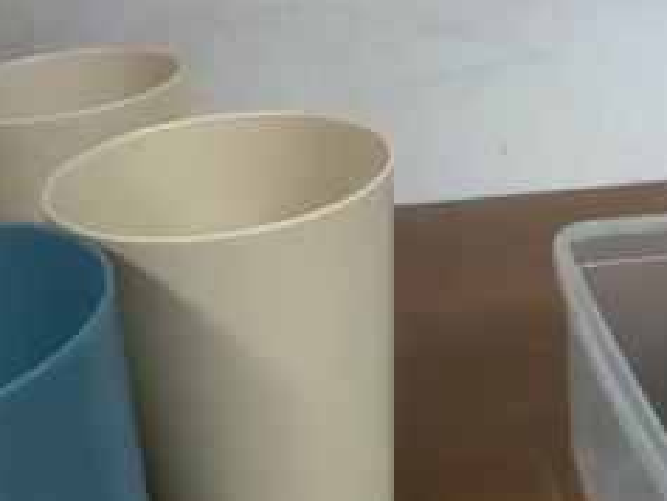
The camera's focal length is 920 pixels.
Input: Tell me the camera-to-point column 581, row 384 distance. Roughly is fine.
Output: 32cm
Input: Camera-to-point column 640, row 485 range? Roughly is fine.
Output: 25cm
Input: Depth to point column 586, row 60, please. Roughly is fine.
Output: 61cm
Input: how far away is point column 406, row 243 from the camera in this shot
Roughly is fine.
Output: 58cm
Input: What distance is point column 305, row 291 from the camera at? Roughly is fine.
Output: 21cm
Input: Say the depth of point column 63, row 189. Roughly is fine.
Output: 24cm
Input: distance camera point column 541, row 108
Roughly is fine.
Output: 62cm
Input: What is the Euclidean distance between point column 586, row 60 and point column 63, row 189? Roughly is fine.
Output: 45cm
